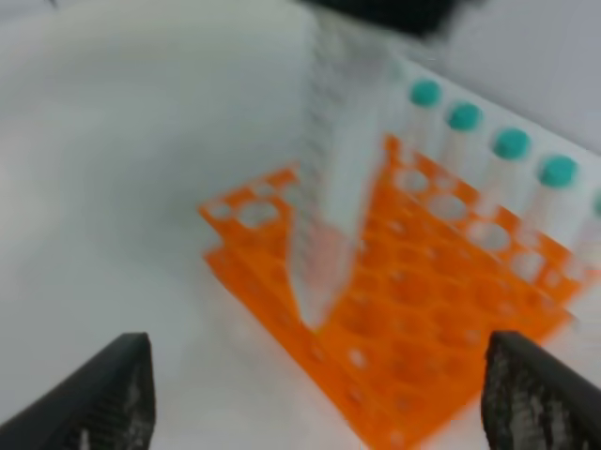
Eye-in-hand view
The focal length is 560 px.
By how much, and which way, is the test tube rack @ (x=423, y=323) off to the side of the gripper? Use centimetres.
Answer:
6.8 centimetres to the right
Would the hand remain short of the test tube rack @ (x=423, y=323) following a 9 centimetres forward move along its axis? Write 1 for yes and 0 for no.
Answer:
1
